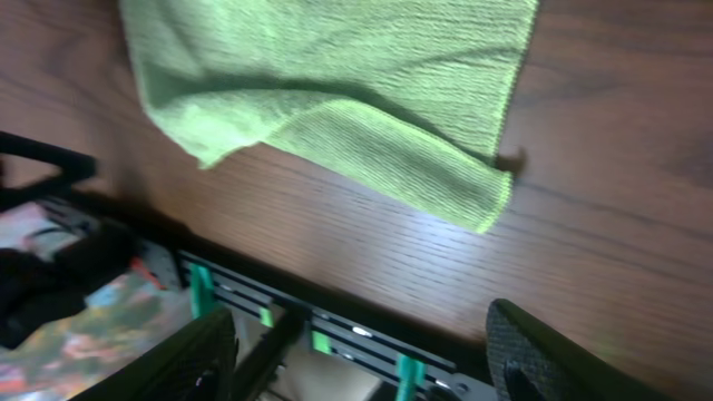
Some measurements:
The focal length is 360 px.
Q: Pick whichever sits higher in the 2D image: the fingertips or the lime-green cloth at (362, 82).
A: the lime-green cloth at (362, 82)
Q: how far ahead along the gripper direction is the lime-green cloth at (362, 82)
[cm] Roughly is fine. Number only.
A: 16
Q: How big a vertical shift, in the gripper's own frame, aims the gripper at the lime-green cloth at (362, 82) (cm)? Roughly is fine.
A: 4 up
